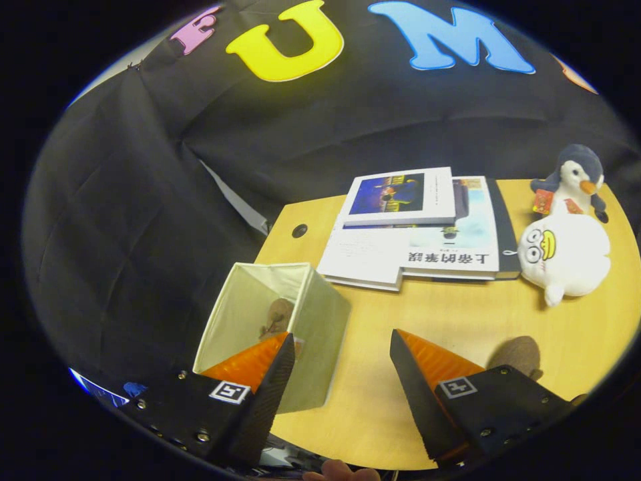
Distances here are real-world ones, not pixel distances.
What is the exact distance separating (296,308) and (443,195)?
0.33m

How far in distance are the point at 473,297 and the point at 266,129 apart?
766mm

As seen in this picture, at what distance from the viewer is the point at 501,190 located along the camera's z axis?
0.40 m

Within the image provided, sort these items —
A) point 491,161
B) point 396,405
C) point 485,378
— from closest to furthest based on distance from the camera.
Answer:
point 485,378 → point 396,405 → point 491,161

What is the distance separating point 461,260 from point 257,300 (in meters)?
0.40

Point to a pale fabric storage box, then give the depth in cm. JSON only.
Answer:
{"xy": [322, 321], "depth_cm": 31.1}

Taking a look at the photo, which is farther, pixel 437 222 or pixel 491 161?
pixel 491 161

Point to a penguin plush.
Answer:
(572,180)

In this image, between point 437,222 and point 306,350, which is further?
point 437,222

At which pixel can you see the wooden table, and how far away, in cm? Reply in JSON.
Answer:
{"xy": [442, 314], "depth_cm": 30.9}

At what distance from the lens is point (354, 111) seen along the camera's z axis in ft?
1.62

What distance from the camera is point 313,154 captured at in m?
0.66

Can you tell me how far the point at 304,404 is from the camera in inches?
9.58

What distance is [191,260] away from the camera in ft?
2.70

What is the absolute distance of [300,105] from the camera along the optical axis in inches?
20.52

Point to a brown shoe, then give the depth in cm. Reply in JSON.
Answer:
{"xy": [277, 315], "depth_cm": 41.8}

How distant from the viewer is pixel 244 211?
1.07 meters

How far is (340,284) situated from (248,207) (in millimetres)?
809

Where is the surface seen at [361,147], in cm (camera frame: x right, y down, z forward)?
(11.4, -31.4, 58.5)

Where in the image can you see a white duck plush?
(566, 258)

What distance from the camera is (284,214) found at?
2.667ft

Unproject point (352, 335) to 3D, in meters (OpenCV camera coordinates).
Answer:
(0.055, 0.202, 0.367)
